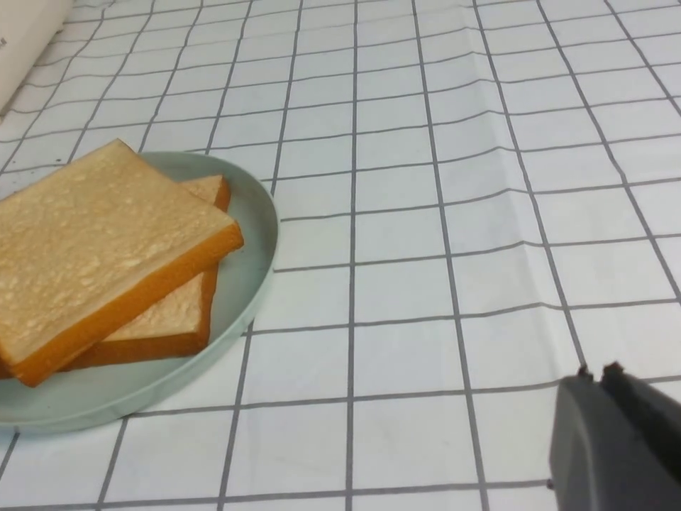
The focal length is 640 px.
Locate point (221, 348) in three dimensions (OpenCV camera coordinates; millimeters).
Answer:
(-52, 41, 282)

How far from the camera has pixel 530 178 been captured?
348 millimetres

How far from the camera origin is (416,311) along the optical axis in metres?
0.29

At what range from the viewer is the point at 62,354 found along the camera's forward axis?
26.9 cm

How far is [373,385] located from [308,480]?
47mm

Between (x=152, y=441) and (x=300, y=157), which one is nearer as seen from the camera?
(x=152, y=441)

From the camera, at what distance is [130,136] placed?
1.461 ft

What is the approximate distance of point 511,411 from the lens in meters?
0.25

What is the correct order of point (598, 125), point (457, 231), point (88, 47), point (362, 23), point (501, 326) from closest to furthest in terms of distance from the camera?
point (501, 326), point (457, 231), point (598, 125), point (362, 23), point (88, 47)

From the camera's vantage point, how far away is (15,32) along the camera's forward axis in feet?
1.61

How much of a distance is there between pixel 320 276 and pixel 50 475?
0.14 meters

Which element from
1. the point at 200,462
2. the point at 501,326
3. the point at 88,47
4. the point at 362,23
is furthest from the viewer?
the point at 88,47

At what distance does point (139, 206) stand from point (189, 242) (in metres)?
0.04

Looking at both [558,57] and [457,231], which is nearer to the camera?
[457,231]

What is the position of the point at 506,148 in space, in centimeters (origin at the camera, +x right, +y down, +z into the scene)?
(9.5, -6.1, 36.9)

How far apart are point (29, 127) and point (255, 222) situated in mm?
237

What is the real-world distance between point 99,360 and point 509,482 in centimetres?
18.2

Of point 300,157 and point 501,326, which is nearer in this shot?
point 501,326

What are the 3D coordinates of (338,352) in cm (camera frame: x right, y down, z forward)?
(-0.1, 4.2, 28.1)

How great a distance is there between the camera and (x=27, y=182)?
0.42 m

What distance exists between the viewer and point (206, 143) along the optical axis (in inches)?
16.74

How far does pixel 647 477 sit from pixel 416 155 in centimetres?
31.7

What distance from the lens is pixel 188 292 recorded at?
29.6 centimetres
